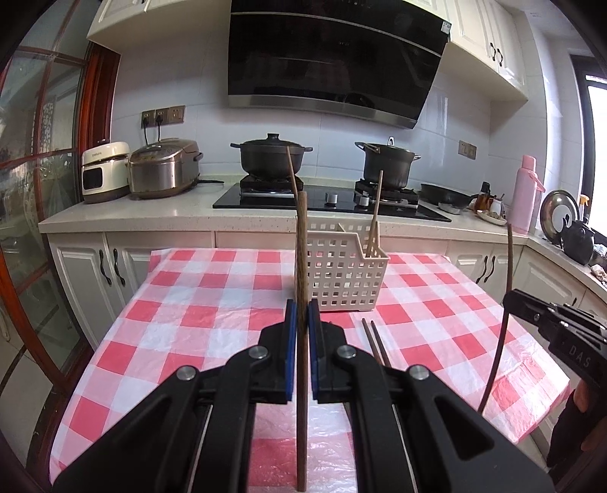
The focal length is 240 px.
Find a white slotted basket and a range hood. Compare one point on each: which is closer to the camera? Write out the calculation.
White slotted basket: pixel (344, 280), depth ~ 36.1 cm
Range hood: pixel (365, 58), depth ~ 70.1 cm
Comparison: 36.1 < 70.1
Closer: white slotted basket
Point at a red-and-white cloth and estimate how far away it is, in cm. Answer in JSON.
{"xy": [203, 305], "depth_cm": 37.7}
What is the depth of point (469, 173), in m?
1.196
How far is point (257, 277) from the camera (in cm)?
48.4
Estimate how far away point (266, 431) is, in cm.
18.9
